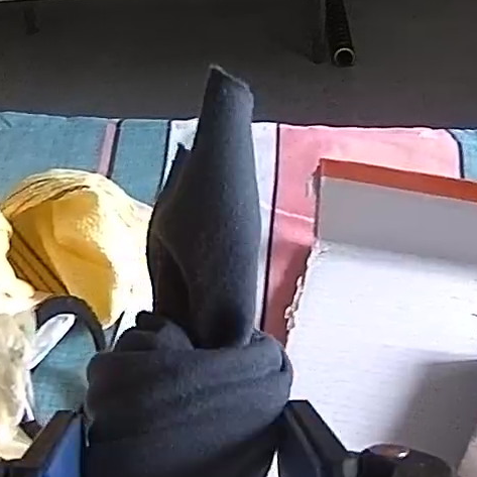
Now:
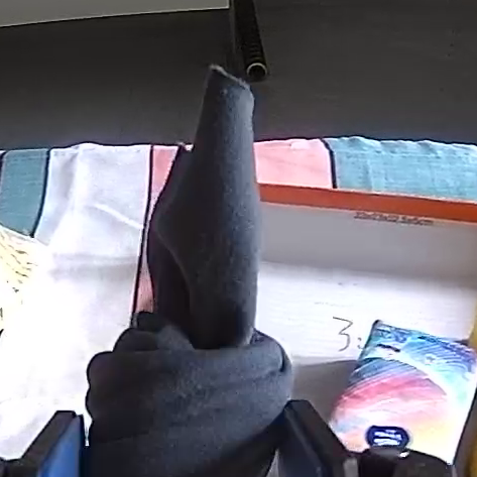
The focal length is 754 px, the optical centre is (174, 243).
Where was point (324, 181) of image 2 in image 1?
[454, 172]
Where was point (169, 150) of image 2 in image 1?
[297, 130]
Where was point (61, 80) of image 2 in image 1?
[145, 53]
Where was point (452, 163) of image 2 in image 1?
out of view
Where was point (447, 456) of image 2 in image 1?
out of view
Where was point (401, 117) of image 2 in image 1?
out of view
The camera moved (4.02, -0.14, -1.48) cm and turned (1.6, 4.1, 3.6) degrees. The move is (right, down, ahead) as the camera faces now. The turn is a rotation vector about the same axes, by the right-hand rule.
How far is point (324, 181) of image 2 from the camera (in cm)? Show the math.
Match in image 1: (454, 172)
Lens distortion: too large to triangulate
Depth by eye: about 44.7 cm
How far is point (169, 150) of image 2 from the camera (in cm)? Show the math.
Match in image 1: (297, 130)
Lens distortion: small
With the camera's turn undone = (297, 130) rotated by (-1.6, -4.1, -3.6) degrees = (235, 147)
Parallax in x = 235 - 169 = 66 px
Pixels from centre = 235 - 174 = 61 px
Depth = (focal length * move right - pixels from centre * move ahead) / parallax = (754 * 4.02 - 61 * (-1.48)) / 66 = (3031.08 - (-90.28)) / 66 = 3121.36 / 66 = 47.3 cm
